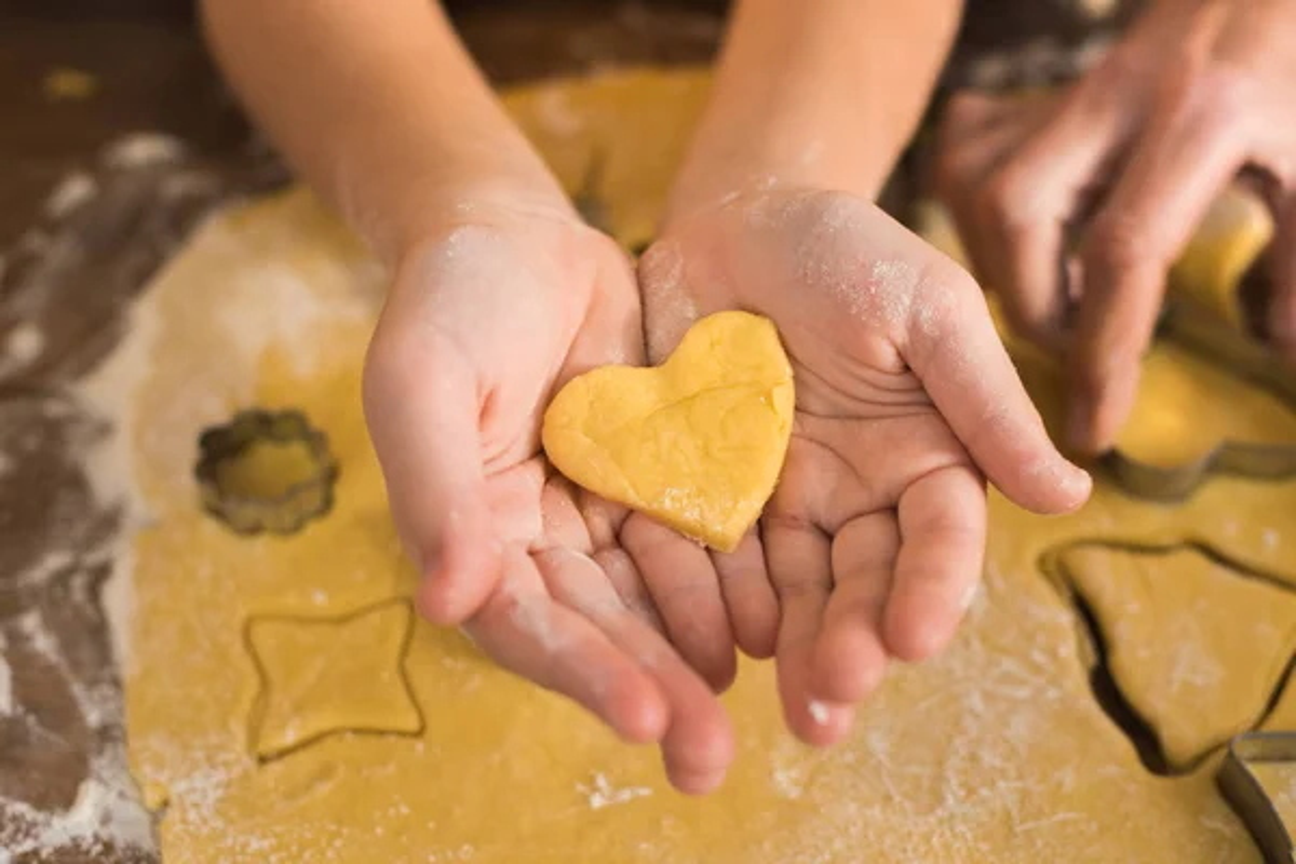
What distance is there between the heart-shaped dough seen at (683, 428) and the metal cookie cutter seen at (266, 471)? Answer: 14.7 cm
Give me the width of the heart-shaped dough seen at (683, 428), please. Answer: 5.4 cm
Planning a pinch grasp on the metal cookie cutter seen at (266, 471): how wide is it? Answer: 3.8 cm
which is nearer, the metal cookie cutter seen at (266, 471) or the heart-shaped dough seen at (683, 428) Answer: The heart-shaped dough
